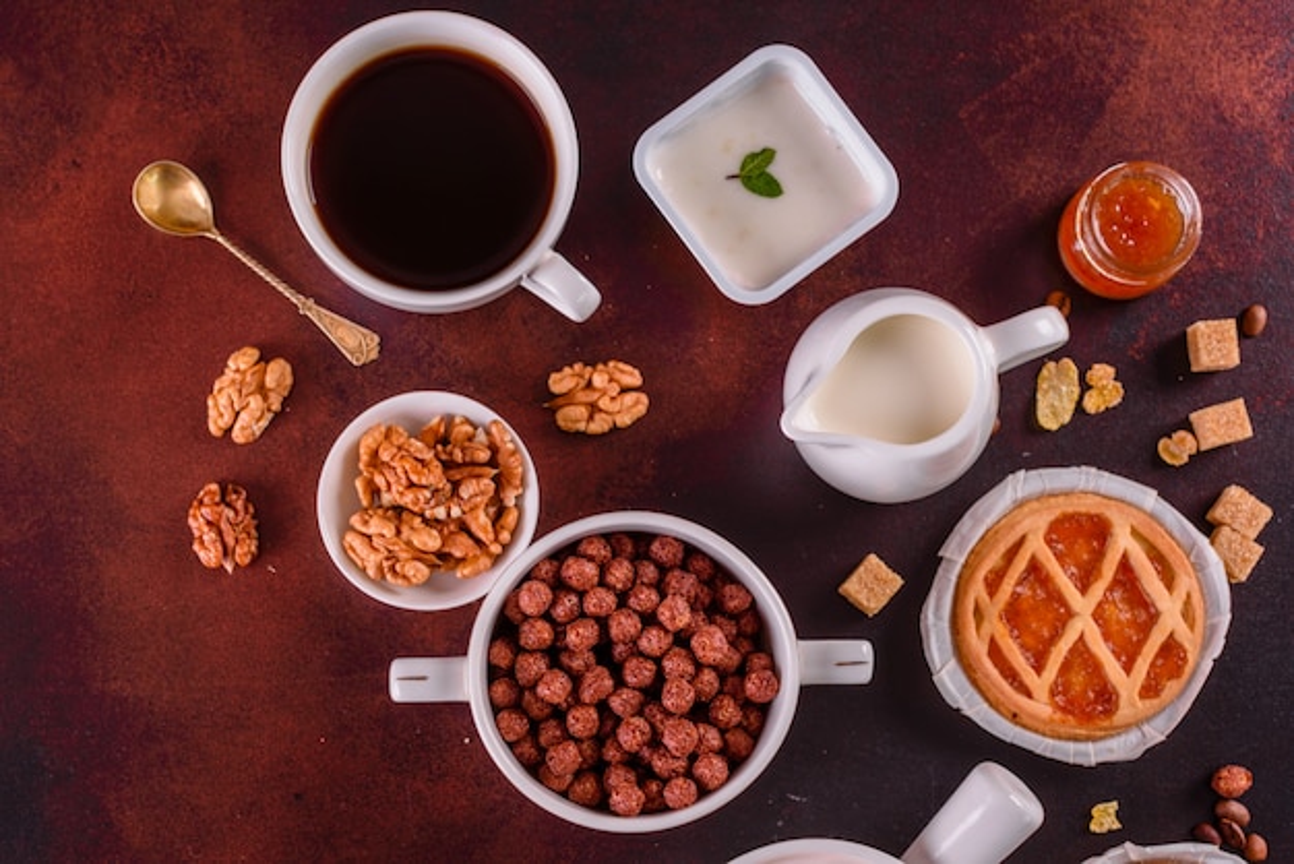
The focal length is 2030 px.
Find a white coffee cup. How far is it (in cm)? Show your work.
Position in the image: (550, 110)
Edges: (335, 44), (579, 317)
Apparent size = √((579 − 335)² + (317 − 44)²) = 366 px
Actual size ≈ 11.2 cm
Depth = focal length × actual size ÷ apparent size = 2030 × 11.2 ÷ 366 = 62.1 cm
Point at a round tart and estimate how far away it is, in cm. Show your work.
Position in the image: (1077, 616)
Edges: (956, 594), (1204, 639)
Apparent size = √((1204 − 956)² + (639 − 594)²) = 252 px
Actual size ≈ 8.2 cm
Depth = focal length × actual size ÷ apparent size = 2030 × 8.2 ÷ 252 = 66.1 cm
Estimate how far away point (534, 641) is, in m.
0.623
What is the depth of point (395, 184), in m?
0.642
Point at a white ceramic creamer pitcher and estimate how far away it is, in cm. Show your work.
Position in the image: (902, 389)
Edges: (790, 439), (1063, 317)
Apparent size = √((1063 − 790)² + (439 − 317)²) = 299 px
Actual size ≈ 9.2 cm
Depth = focal length × actual size ÷ apparent size = 2030 × 9.2 ÷ 299 = 62.5 cm
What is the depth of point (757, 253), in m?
0.649
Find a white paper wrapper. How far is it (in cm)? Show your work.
Position in the image: (947, 588)
Edges: (922, 616), (1228, 604)
Apparent size = √((1228 − 922)² + (616 − 604)²) = 306 px
Actual size ≈ 10.1 cm
Depth = focal length × actual size ÷ apparent size = 2030 × 10.1 ÷ 306 = 67.0 cm
